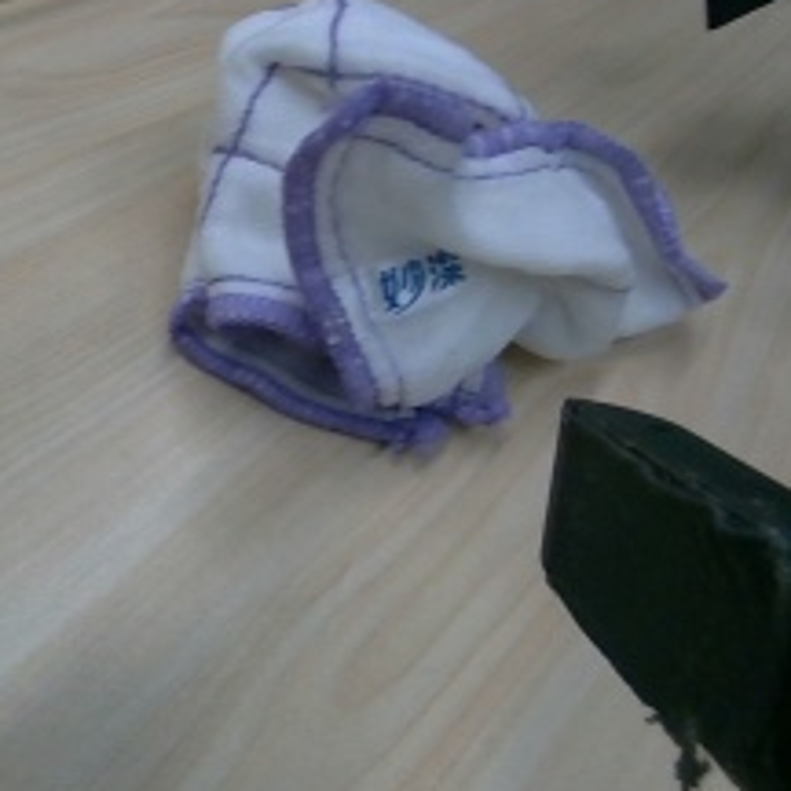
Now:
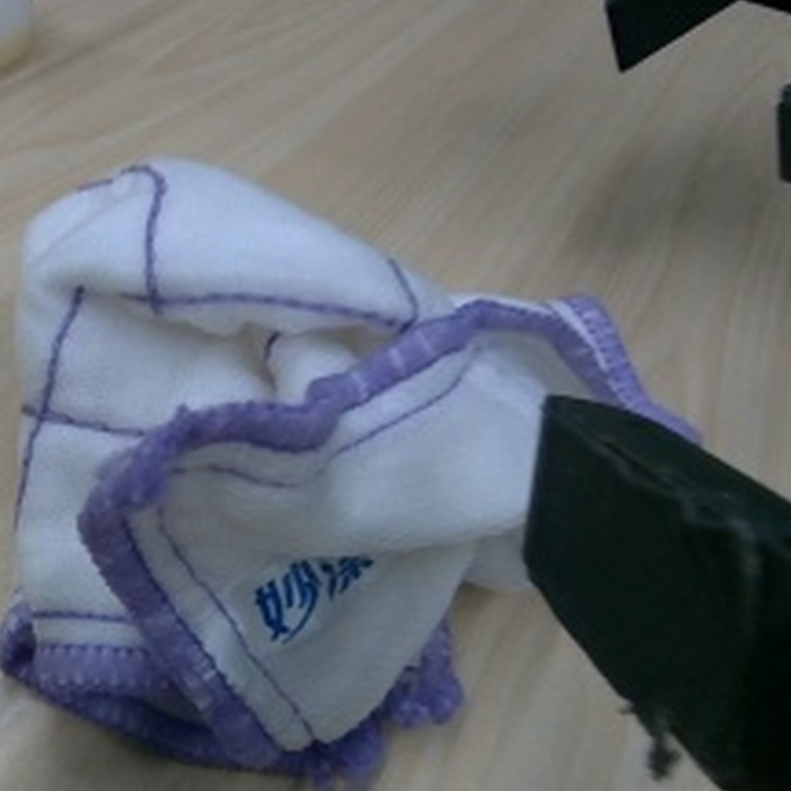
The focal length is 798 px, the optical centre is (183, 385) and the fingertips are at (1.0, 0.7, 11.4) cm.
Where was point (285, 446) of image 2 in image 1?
[436, 131]
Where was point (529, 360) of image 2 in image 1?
[601, 190]
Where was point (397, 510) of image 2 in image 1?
[496, 230]
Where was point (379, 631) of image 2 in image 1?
[461, 330]
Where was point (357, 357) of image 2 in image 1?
[476, 137]
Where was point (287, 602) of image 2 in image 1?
[402, 285]
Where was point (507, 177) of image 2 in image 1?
[597, 106]
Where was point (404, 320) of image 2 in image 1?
[514, 118]
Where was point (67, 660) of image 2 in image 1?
[237, 303]
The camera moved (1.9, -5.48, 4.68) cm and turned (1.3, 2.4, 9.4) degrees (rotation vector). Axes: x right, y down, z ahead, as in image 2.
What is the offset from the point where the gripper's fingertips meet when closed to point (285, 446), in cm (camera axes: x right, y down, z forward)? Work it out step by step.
In image 1: (436, 131)
Lens distortion: small
Corrected for the turn = (436, 131) rotated by (-1.3, -2.4, -9.4) degrees = (356, 119)
Shift in y = 119 - 446 = -327 px
Pixels from centre = 119 - 385 = -266 px
Depth = (focal length * move down - pixels from centre * move ahead) / shift = (798 * (-5.48) - (-266) * 4.68) / (-327) = (-4373.04 - (-1244.88)) / (-327) = -3128.16 / (-327) = 9.6 cm
Right of the camera = (x - centre x) * depth / focal length = (285 - 183) * 9.6 / 798 = 1.2 cm
Down from the camera = (y - centre y) * depth / focal length = (446 - 385) * 9.6 / 798 = 0.7 cm
From the fingertips = (right, down, depth) - fingertips = (1.2, 0.7, 9.6) - (1.0, 0.7, 11.4) = (0.2, 0.0, -1.8) cm
Would closing now pinch that exact spot? yes
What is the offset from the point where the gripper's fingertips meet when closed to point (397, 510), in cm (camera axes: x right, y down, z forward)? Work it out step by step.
In image 1: (496, 230)
Lens distortion: small
Corrected for the turn = (496, 230) rotated by (-1.3, -2.4, -9.4) degrees = (430, 205)
Shift in y = 205 - 510 = -305 px
Pixels from centre = 205 - 385 = -180 px
Depth = (focal length * move down - pixels from centre * move ahead) / shift = (798 * (-5.48) - (-180) * 4.68) / (-305) = (-4373.04 - (-842.4)) / (-305) = -3530.64 / (-305) = 11.6 cm
Right of the camera = (x - centre x) * depth / focal length = (397 - 183) * 11.6 / 798 = 3.1 cm
Down from the camera = (y - centre y) * depth / focal length = (510 - 385) * 11.6 / 798 = 1.8 cm
From the fingertips = (right, down, depth) - fingertips = (3.1, 1.8, 11.6) - (1.0, 0.7, 11.4) = (2.1, 1.1, 0.2) cm
Would closing now pinch that exact spot? maybe
